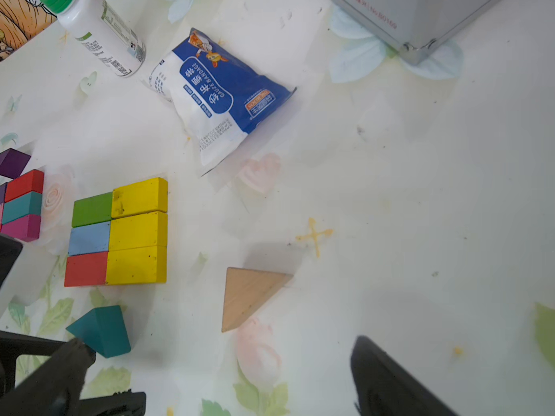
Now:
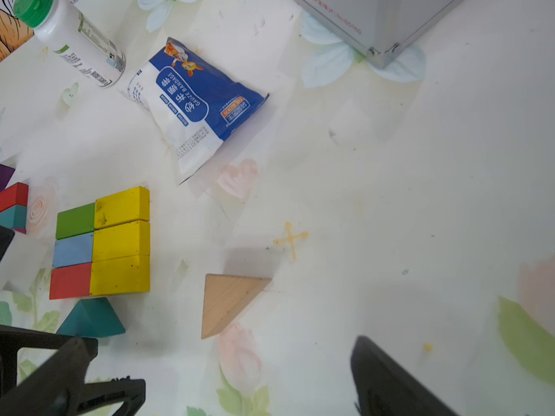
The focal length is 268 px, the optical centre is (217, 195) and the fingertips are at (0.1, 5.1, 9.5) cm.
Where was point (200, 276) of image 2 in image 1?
[221, 269]
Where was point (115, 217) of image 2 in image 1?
[132, 207]
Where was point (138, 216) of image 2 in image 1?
[157, 207]
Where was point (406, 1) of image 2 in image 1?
out of view
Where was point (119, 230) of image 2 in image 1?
[136, 221]
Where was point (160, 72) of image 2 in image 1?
[184, 62]
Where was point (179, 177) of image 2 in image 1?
[200, 169]
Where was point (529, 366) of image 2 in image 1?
out of view
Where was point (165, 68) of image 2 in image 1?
[189, 58]
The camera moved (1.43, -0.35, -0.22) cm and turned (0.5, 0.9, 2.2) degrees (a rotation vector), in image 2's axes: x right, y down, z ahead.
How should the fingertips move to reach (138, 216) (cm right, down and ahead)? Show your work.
In image 1: (157, 207)
Lens distortion: small
With the camera's turn undone = (157, 207) rotated by (-0.5, -0.9, -2.2) degrees = (153, 212)
Shift in x = 153 - 138 = 15 px
Pixels from centre = 153 - 217 = -64 px
Depth = (focal length * move right - pixels from centre * move ahead) / shift = (268 * 1.43 - (-64) * (-0.22)) / 15 = (383.24 - 14.08) / 15 = 369.16 / 15 = 24.6 cm
Right of the camera = (x - centre x) * depth / focal length = (138 - 217) * 24.6 / 268 = -7.3 cm
Down from the camera = (y - centre y) * depth / focal length = (216 - 195) * 24.6 / 268 = 1.9 cm
From the fingertips = (right, down, depth) - fingertips = (-7.3, 1.9, 24.6) - (0.1, 5.1, 9.5) = (-7.4, -3.2, 15.1) cm
Between the fingers? no
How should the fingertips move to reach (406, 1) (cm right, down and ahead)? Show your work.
In image 1: out of view, so can't triangulate
Estimated depth: about 16.0 cm
Right of the camera: about 11.3 cm
Down from the camera: about -10.8 cm
From the fingertips = (right, down, depth) - fingertips = (11.3, -10.8, 16.0) - (0.1, 5.1, 9.5) = (11.2, -15.9, 6.5) cm
Between the fingers? no
